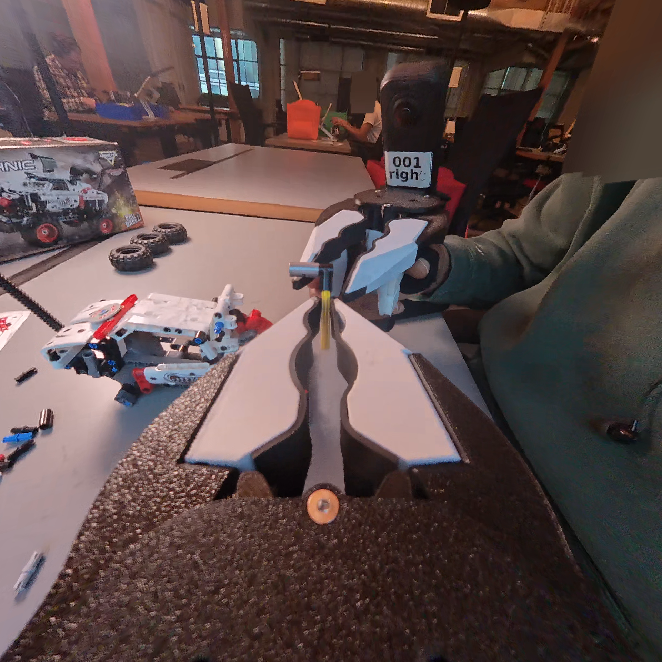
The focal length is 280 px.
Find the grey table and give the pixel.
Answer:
[250, 251]

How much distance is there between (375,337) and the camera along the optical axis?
10.5cm

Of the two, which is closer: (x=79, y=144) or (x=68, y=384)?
(x=68, y=384)

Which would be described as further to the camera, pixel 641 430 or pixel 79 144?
pixel 79 144

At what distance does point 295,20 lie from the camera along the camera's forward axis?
15.925 ft

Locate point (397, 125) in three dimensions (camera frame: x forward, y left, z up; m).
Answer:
(0.211, -0.050, 0.156)

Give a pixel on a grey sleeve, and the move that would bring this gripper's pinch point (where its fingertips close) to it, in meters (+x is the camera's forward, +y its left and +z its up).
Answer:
[304,269], offset (-0.004, 0.014, 0.019)

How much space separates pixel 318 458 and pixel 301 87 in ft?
20.09

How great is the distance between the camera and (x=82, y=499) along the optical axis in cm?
18.6

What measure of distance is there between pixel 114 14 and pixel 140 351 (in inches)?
205.75

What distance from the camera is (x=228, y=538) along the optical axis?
4.8cm

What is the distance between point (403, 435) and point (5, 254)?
619 millimetres

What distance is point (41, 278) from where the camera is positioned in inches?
15.36

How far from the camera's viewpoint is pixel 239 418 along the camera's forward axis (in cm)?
7.3

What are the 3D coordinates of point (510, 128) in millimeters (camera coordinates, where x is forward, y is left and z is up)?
(910, -588, 663)

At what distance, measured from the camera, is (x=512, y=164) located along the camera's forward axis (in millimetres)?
3239

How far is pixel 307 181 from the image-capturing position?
91.5cm

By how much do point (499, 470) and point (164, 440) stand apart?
0.259ft

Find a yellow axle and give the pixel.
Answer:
[325, 324]

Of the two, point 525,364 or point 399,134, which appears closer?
point 399,134
